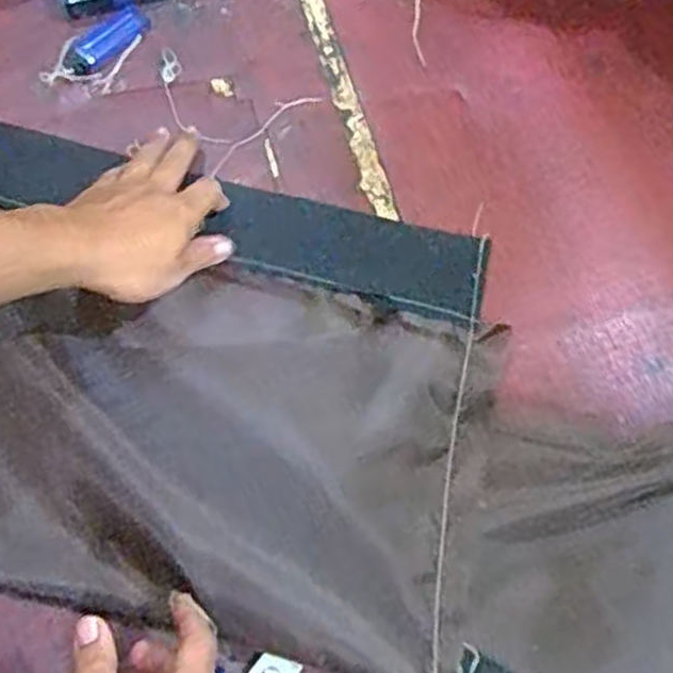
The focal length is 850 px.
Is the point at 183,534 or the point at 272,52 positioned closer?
the point at 183,534

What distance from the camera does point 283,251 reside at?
0.596 m

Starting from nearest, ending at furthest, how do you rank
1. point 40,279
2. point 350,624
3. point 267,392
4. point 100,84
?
point 40,279 < point 350,624 < point 267,392 < point 100,84

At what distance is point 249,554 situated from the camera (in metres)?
0.540

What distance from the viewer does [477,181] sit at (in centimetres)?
65.5

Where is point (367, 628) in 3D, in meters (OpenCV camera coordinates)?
(0.017, 0.170, 0.521)

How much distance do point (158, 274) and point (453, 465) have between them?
0.741 ft

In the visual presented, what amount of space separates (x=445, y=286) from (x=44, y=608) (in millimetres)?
337

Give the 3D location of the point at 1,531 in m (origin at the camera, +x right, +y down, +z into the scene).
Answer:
(-0.212, 0.123, 0.536)

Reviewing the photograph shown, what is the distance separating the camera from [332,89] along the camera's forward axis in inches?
26.31

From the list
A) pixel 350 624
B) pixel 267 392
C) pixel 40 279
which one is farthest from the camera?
pixel 267 392

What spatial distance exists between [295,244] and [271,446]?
142mm

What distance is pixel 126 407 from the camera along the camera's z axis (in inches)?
21.84

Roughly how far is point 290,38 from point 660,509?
0.440 m

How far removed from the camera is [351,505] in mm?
559

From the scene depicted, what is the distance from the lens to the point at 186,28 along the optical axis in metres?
0.670

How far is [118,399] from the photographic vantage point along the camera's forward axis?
55.4cm

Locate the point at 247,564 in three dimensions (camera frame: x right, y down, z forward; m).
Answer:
(-0.056, 0.140, 0.537)

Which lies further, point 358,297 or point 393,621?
point 358,297

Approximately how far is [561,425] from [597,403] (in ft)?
0.115

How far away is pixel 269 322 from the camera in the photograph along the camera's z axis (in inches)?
23.11

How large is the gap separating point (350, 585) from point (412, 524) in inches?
2.13
